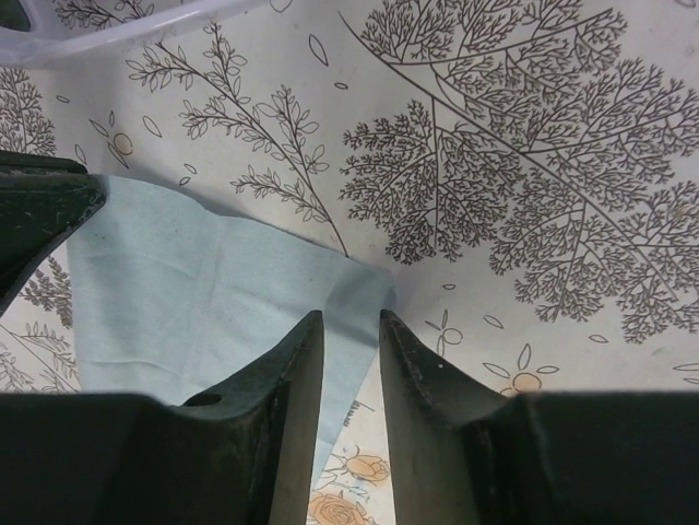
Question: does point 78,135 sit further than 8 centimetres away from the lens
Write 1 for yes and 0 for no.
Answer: 1

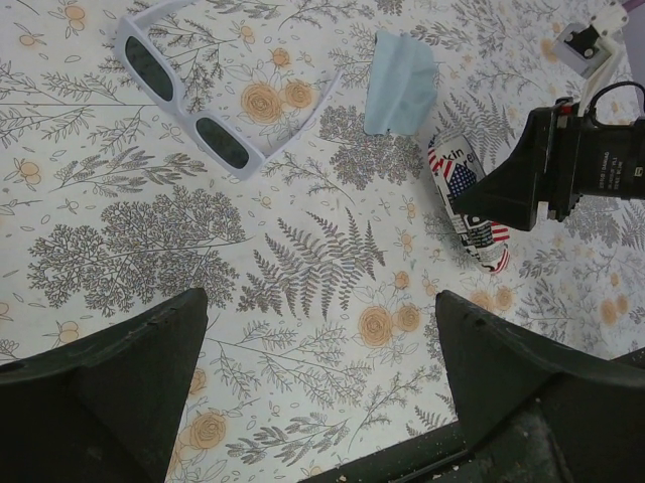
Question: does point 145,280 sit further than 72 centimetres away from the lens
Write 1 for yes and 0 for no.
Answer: 0

